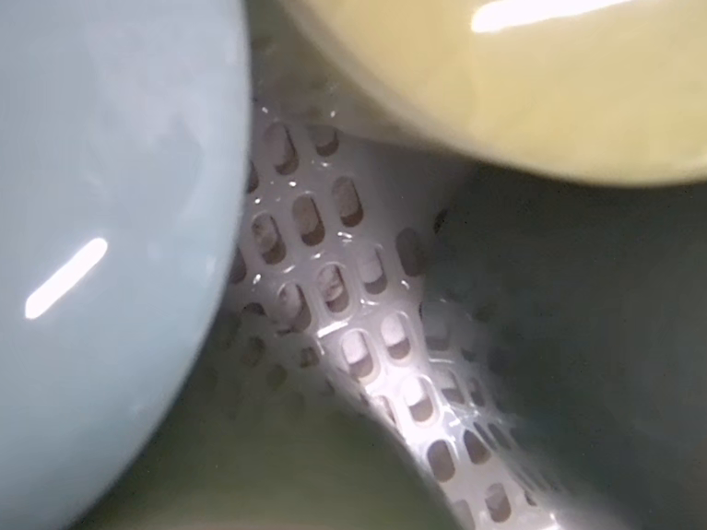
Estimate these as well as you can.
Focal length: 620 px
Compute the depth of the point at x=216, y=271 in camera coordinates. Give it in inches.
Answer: About 2.0 inches
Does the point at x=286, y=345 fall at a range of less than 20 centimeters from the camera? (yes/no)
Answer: Yes
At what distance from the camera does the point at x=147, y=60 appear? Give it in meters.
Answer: About 0.043 meters
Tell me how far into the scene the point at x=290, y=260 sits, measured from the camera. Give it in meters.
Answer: About 0.135 meters
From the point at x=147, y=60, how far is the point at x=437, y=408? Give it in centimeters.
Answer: About 12.4 centimeters
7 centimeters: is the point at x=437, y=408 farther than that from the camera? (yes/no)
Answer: Yes
